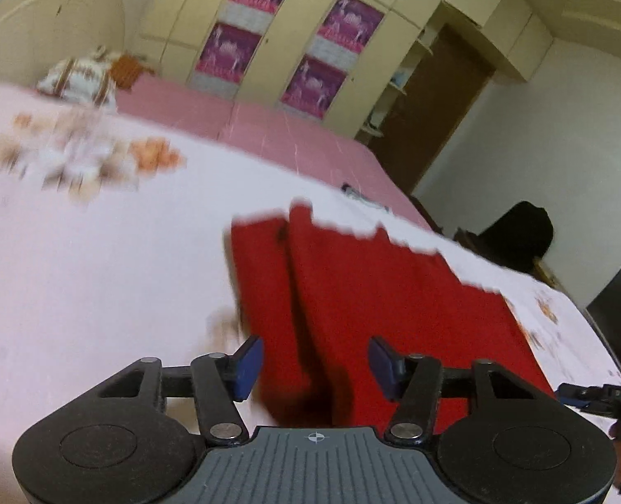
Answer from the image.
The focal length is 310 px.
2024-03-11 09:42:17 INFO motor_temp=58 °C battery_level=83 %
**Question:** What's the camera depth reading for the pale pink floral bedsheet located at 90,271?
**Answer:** 163 mm

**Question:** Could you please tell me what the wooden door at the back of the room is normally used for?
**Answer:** It is normally used for entering or leaving a room and for closing it off.

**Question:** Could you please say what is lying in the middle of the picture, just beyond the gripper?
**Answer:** A folded red cloth

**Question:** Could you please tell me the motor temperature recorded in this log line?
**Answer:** The recorded motor temperature is 58 °C.

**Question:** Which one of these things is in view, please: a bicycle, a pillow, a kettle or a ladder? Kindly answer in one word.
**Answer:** Pillow

